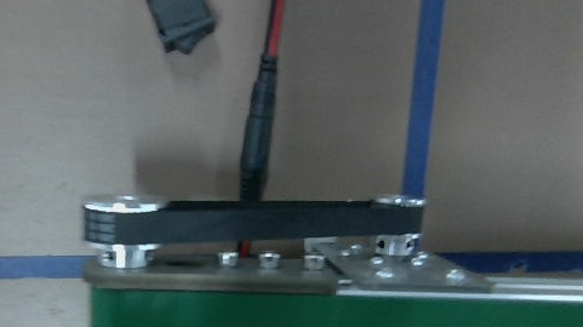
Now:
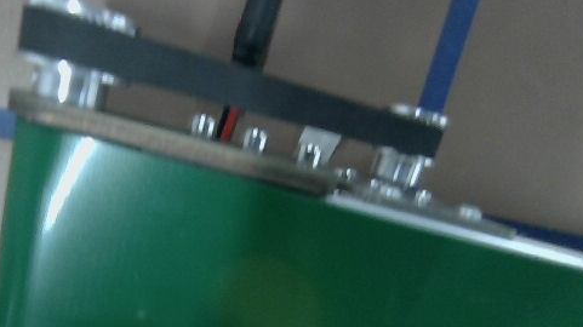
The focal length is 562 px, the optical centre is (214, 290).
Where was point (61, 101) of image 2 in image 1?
[119, 268]
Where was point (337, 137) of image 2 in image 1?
[334, 237]
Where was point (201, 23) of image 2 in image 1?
[210, 158]
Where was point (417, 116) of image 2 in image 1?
[398, 203]
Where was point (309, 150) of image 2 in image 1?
[313, 257]
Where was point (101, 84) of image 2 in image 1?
[146, 250]
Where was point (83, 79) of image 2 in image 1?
[132, 251]
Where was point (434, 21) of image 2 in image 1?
[399, 113]
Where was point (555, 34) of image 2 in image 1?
[506, 99]
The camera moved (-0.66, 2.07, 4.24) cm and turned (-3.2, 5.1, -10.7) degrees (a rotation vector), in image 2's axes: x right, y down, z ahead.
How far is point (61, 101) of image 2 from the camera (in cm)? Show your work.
Match in image 1: (119, 268)
Lens distortion: small
Corrected for the turn = (119, 268) rotated by (3.2, -5.1, 10.7) degrees = (75, 213)
Disparity in y = 213 − 101 = 112 px
Pixels from centre = 213 − 290 = -77 px
Depth = (focal length × move down − pixels from centre × move ahead) / disparity = (562 × 2.07 − (-77) × 4.24) / 112 = (1163.34 − (-326.48)) / 112 = 1489.82 / 112 = 13.3 cm
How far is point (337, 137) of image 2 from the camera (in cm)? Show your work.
Match in image 1: (334, 237)
Lens distortion: small
Corrected for the turn = (334, 237) rotated by (3.2, -5.1, 10.7) degrees = (294, 225)
Disparity in y = 225 − 137 = 88 px
Pixels from centre = 225 − 290 = -65 px
Depth = (focal length × move down − pixels from centre × move ahead) / disparity = (562 × 2.07 − (-65) × 4.24) / 88 = (1163.34 − (-275.6)) / 88 = 1438.94 / 88 = 16.4 cm
